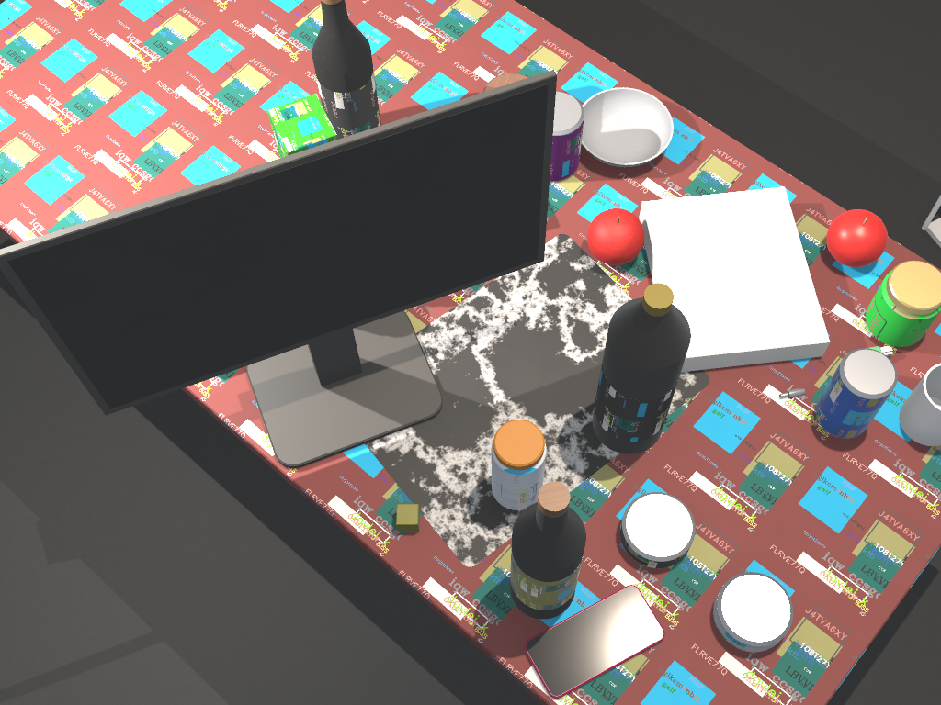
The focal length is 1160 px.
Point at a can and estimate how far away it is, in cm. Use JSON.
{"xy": [657, 530], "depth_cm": 135.0}
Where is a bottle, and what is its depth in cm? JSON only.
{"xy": [640, 371], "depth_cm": 123.3}
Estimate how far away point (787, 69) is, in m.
2.654
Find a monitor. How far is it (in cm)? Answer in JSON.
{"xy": [303, 270], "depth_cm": 121.5}
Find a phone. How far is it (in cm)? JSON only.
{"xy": [594, 641], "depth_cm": 131.9}
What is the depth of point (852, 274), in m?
1.545
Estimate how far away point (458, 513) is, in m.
1.400
